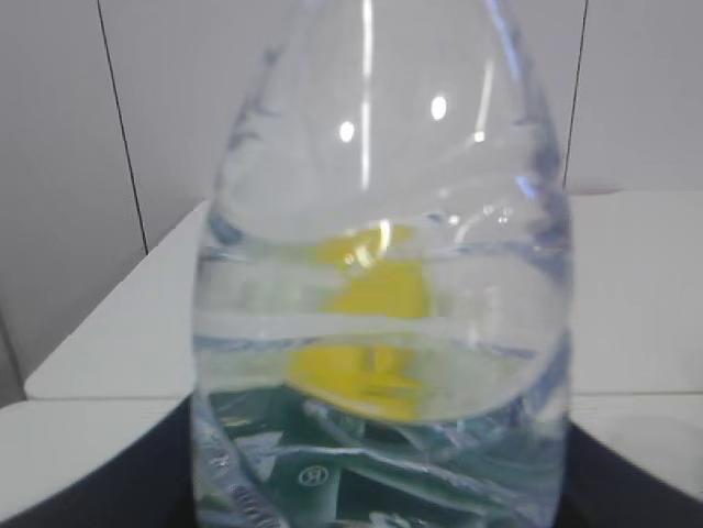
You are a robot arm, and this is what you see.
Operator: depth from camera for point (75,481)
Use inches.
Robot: 15
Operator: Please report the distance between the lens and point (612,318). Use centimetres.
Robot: 58
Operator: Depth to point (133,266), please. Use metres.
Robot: 1.03
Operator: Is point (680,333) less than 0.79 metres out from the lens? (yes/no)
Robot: yes
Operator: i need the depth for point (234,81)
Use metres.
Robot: 0.90
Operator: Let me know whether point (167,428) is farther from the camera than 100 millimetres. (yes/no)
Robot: no
